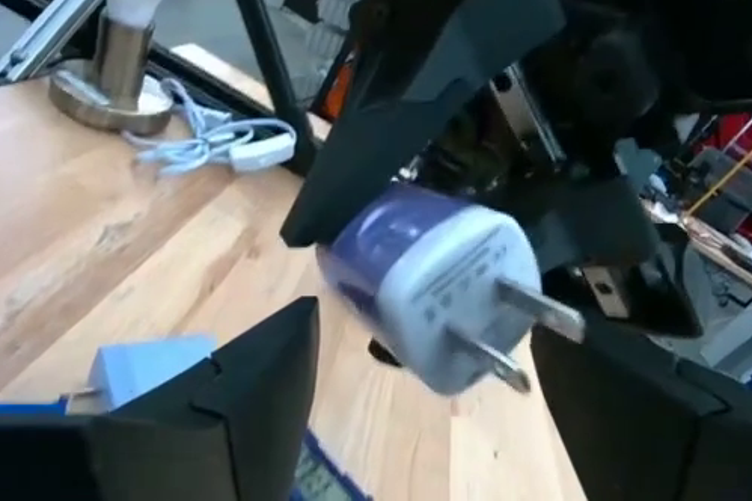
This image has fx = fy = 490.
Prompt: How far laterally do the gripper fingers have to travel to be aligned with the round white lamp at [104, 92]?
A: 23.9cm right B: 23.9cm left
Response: B: 23.9cm left

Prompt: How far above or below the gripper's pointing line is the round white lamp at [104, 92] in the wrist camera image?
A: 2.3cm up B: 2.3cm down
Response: A: 2.3cm up

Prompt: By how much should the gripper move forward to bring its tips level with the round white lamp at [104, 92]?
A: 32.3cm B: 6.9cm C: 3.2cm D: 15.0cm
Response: A: 32.3cm

